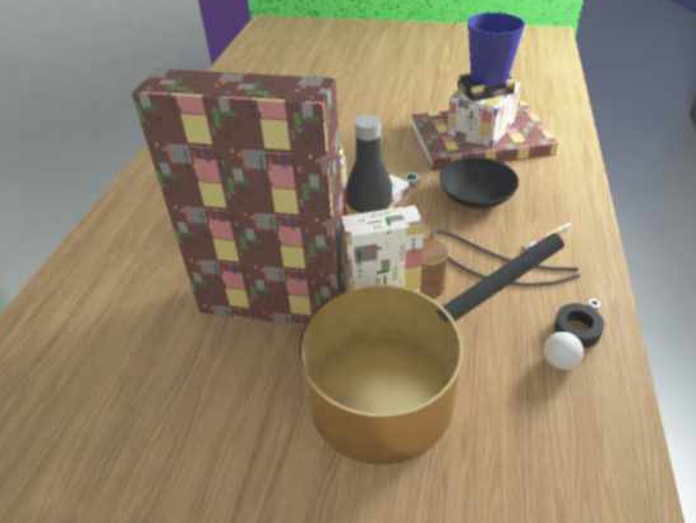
additional distance the pot at column 393, row 362 beyond point column 461, row 472: 3.8 inches
the box at column 383, row 248 → the pot at column 393, row 362 length: 5.6 inches
more distant: point column 673, row 445 or point column 545, row 348: point column 673, row 445
